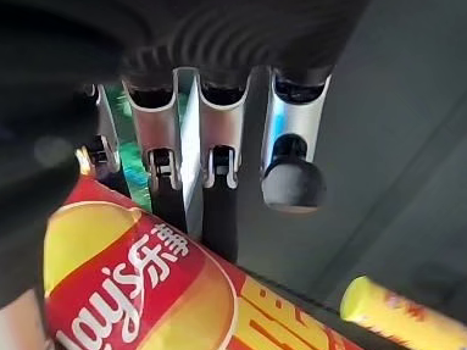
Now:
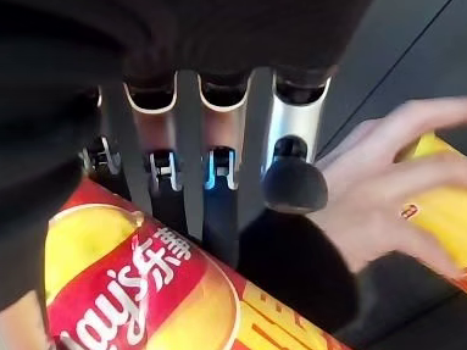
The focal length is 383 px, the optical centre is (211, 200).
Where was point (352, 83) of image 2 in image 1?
[431, 113]
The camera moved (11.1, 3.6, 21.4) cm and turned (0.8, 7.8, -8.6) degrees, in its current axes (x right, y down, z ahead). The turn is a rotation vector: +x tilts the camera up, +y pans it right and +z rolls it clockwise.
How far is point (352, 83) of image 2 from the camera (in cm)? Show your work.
Same point in image 1: (431, 113)
Lens distortion: small
Without the rotation = (431, 113) rotated by (-0.8, -7.8, 8.6) degrees = (375, 152)
Parallax in y = 152 - 83 = 69 px
Pixels from centre = 152 - 200 = -48 px
Depth = (focal length * move down - pixels from centre * move ahead) / parallax = (383 * 3.6 - (-48) * 21.4) / 69 = (1378.8 - (-1027.2)) / 69 = 2406 / 69 = 34.9 cm
